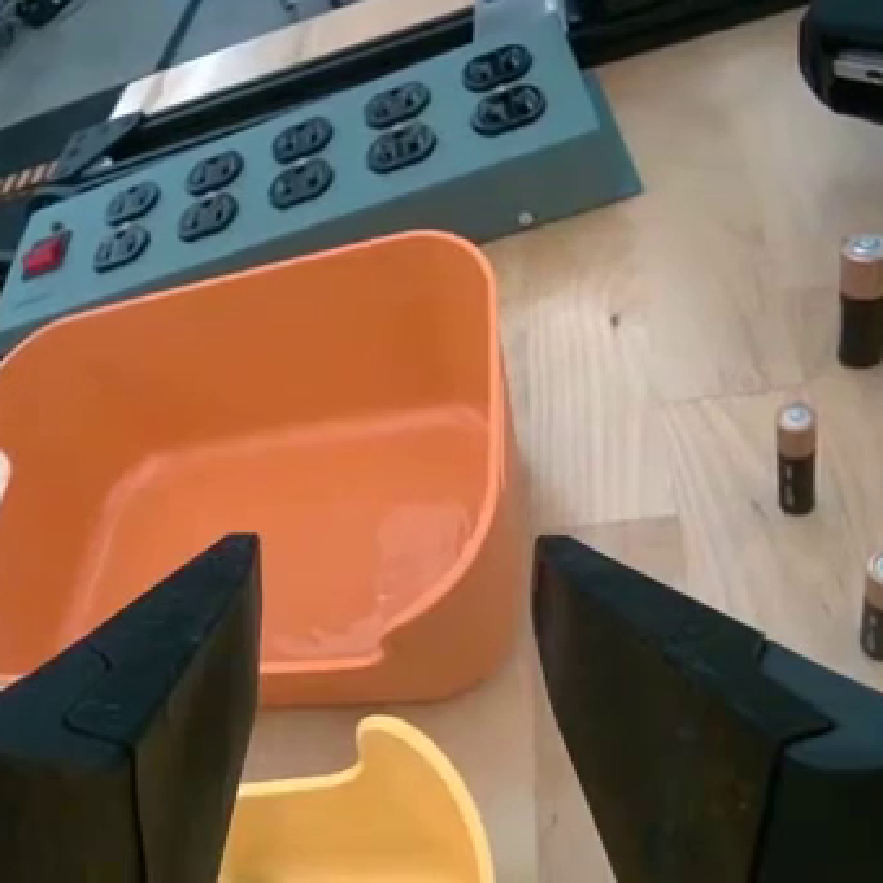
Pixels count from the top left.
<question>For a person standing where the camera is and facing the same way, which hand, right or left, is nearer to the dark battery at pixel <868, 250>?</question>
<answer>Right.</answer>
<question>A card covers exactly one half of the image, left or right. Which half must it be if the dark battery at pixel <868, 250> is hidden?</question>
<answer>Right.</answer>
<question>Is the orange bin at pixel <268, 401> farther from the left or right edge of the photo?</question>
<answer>Right.</answer>
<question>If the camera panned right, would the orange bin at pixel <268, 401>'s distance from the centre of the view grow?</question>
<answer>Yes.</answer>
